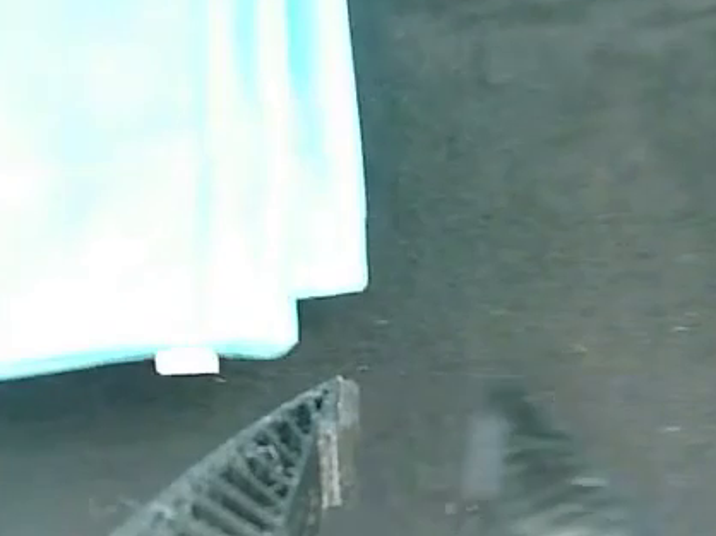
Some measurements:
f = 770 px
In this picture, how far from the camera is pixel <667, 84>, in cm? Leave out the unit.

18.0

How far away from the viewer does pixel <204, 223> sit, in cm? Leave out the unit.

18.0

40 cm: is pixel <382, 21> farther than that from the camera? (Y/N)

N

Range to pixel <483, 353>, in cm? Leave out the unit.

18.9

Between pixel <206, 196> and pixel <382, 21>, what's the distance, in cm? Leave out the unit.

5.8

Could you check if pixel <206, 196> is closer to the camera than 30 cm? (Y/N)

Y

